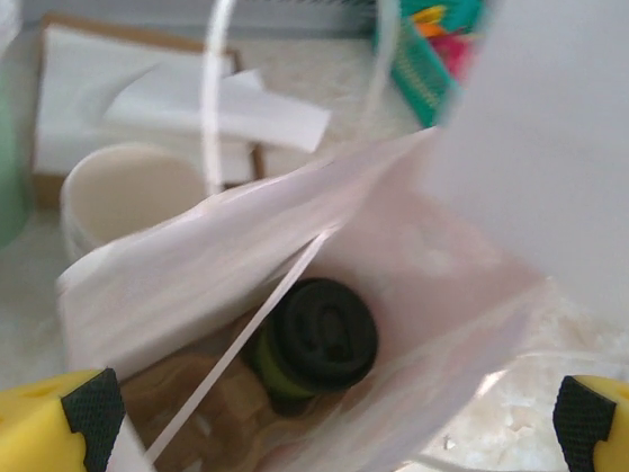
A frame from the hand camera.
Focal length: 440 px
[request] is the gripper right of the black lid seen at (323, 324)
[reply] Yes.
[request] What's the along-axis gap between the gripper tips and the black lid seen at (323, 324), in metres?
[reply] 0.196
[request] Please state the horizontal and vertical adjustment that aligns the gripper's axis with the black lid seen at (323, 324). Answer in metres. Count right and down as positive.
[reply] -0.011, 0.133
